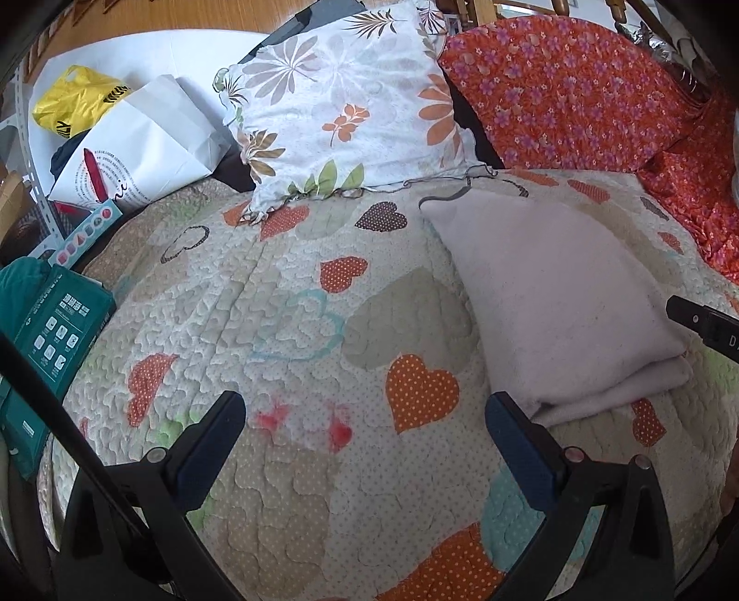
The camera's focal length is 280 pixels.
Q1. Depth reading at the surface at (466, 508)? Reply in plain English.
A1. About 0.130m from the camera.

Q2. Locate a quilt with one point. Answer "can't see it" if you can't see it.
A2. (286, 296)

